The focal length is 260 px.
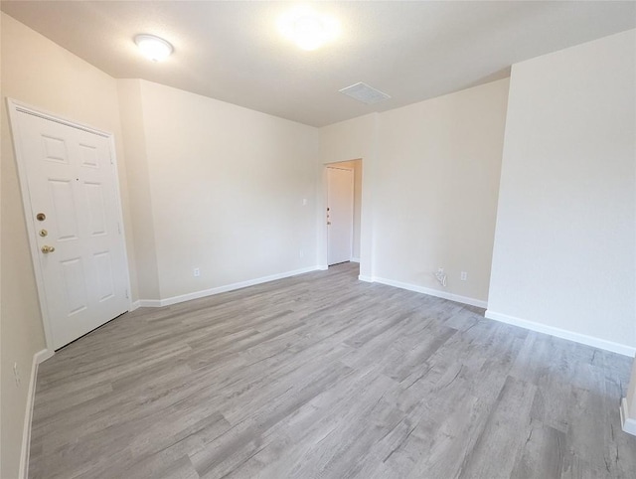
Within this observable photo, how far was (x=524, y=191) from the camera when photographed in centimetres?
270

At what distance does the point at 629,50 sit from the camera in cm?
214

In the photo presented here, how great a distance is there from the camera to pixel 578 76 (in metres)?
2.36

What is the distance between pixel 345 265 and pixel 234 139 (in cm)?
337

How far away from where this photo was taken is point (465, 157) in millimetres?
3387

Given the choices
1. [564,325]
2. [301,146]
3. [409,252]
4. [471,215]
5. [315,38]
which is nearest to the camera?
[315,38]

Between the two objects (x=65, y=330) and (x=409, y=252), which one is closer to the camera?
(x=65, y=330)

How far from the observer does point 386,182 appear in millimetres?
4230

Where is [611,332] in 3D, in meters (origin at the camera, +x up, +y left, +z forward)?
(-0.85, -2.68, 2.37)

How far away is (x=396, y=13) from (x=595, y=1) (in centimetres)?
137

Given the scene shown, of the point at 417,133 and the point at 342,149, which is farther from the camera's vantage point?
the point at 342,149

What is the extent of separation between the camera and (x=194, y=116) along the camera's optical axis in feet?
11.4

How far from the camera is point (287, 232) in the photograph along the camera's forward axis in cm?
479

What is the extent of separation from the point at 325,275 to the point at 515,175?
10.6 ft

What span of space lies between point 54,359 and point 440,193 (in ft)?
15.1

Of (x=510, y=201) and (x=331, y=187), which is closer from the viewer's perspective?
(x=510, y=201)

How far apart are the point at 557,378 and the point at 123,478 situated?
293 centimetres

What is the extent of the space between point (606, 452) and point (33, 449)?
3.13m

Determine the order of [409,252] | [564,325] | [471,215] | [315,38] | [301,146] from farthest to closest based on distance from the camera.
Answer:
[301,146] → [409,252] → [471,215] → [564,325] → [315,38]

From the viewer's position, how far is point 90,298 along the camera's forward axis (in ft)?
9.08

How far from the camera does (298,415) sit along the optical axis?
166cm

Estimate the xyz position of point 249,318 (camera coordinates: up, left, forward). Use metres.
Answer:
(-0.94, 0.81, 3.08)

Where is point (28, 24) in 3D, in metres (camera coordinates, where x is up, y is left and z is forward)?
(1.73, 2.33, 2.09)
